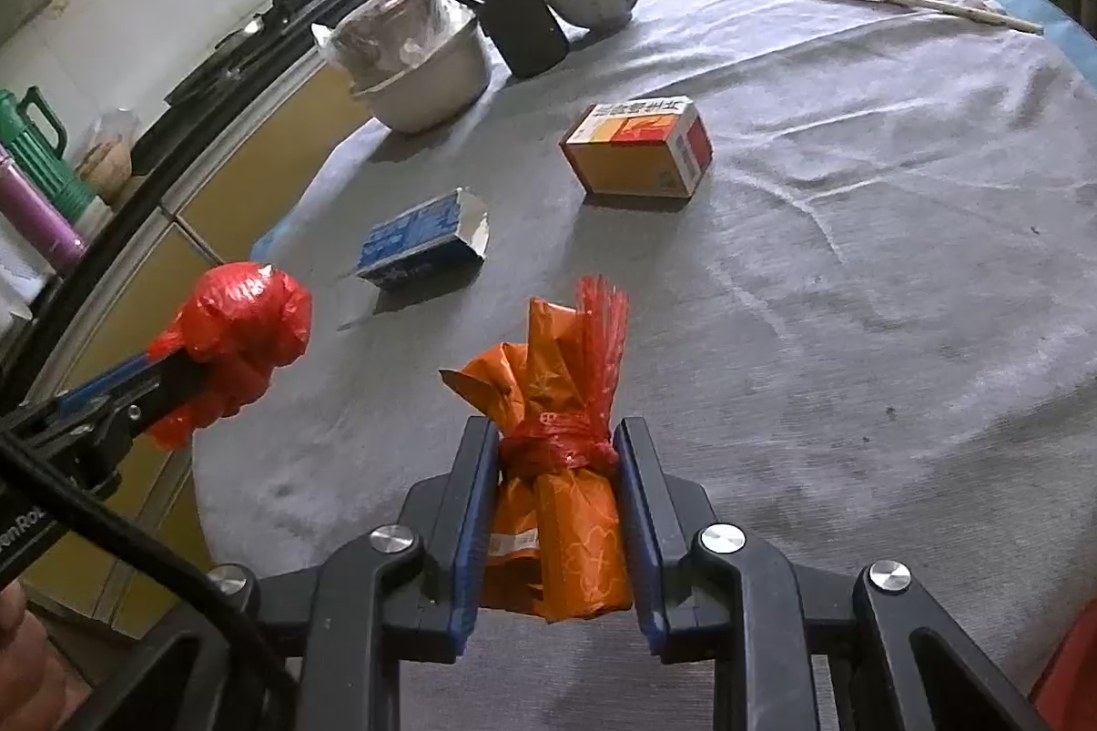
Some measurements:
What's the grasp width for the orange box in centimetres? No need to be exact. 6 cm
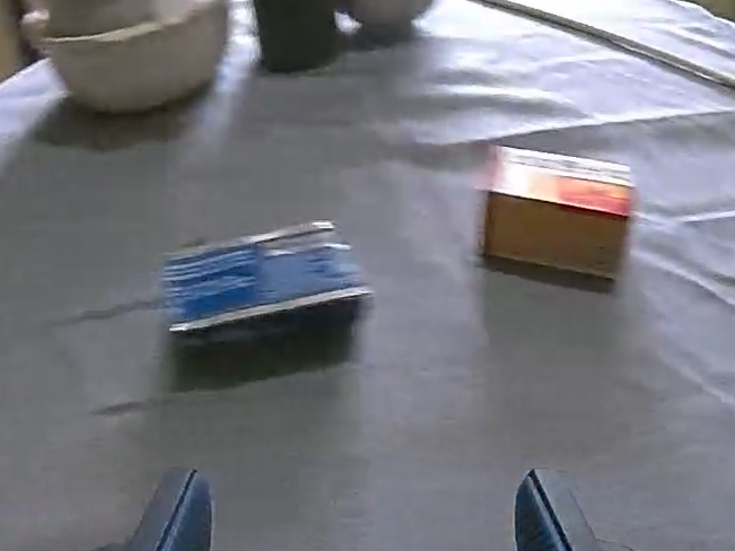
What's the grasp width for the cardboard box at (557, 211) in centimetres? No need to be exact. 8 cm
